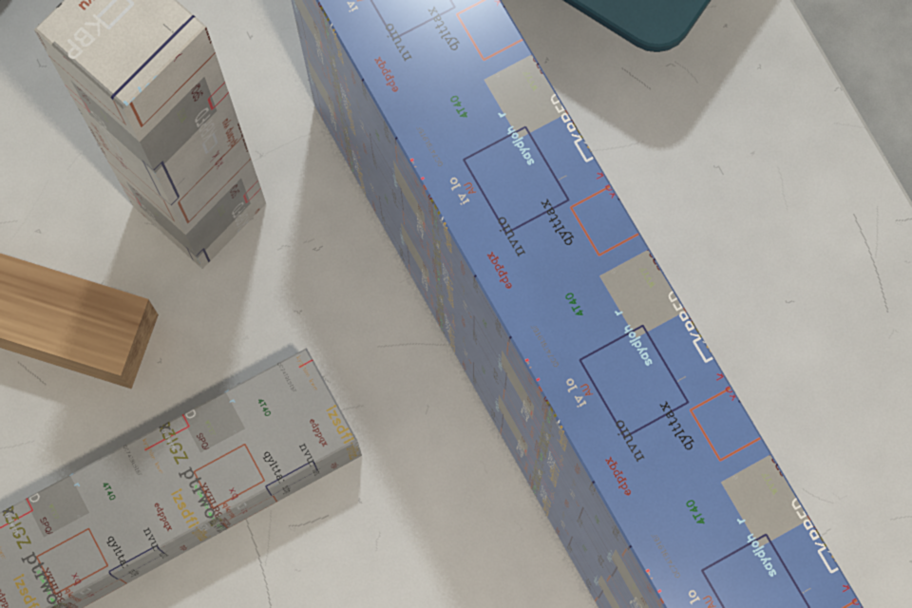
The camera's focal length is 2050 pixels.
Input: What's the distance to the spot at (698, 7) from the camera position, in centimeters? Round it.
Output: 85 cm
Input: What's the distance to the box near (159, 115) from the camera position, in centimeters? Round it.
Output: 71 cm
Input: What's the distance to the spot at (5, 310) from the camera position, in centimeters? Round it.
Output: 85 cm
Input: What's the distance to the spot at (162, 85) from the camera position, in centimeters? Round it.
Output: 70 cm
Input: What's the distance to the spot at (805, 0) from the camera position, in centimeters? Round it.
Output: 185 cm
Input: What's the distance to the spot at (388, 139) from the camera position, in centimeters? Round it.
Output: 72 cm
